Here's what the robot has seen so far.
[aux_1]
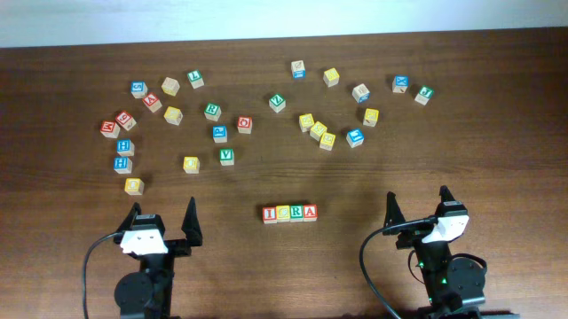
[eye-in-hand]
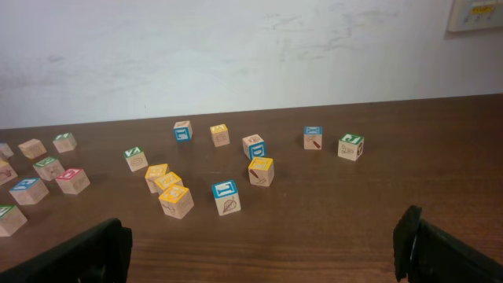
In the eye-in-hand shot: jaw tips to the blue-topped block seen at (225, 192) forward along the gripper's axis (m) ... 0.201
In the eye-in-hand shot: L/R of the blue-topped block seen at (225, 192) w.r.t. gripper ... left
